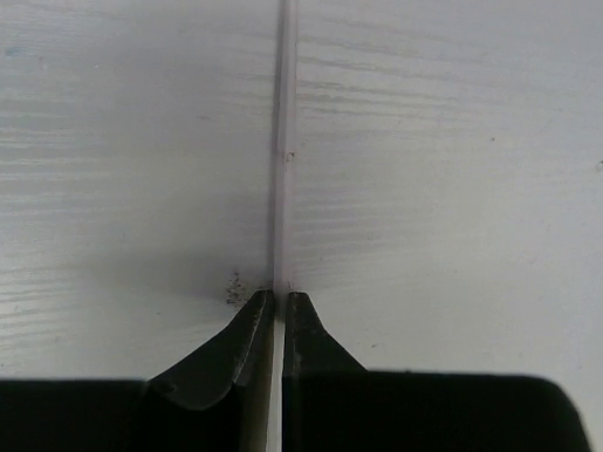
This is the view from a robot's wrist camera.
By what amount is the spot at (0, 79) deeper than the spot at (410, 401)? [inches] 2.8 inches.
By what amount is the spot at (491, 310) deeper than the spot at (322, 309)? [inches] 1.1 inches.
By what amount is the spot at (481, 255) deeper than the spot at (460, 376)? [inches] 5.3 inches.
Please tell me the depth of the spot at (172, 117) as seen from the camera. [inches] 4.6 inches.
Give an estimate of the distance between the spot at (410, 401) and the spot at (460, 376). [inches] 0.2 inches.
